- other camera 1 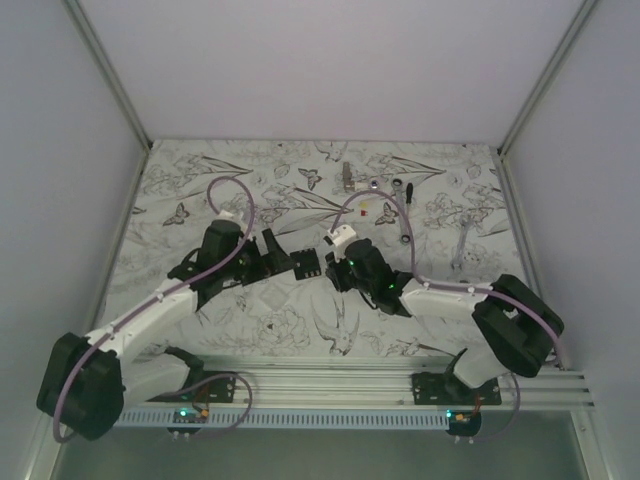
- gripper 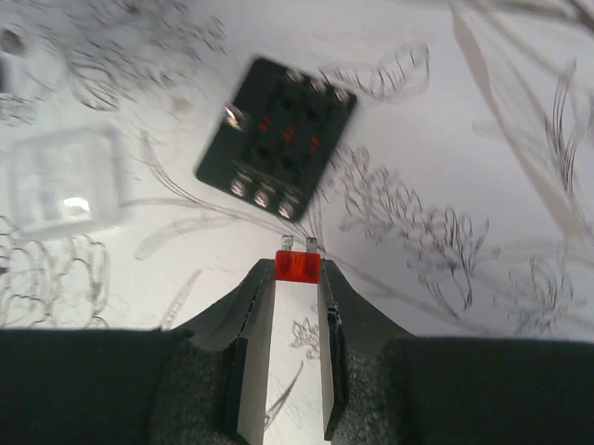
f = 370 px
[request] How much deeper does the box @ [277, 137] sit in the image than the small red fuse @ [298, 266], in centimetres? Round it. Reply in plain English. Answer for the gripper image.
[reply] Close to 5 centimetres.
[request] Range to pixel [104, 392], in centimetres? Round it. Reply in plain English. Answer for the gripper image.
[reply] Roughly 3 centimetres.
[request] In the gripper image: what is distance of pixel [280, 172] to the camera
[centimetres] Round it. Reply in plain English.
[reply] Pixel [280, 172] sits about 20 centimetres away.
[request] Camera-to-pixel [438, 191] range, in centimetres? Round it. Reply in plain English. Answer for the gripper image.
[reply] Its depth is about 21 centimetres.
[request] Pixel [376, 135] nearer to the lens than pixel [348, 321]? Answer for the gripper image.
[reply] nope
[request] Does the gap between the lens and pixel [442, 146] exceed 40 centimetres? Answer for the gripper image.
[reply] nope
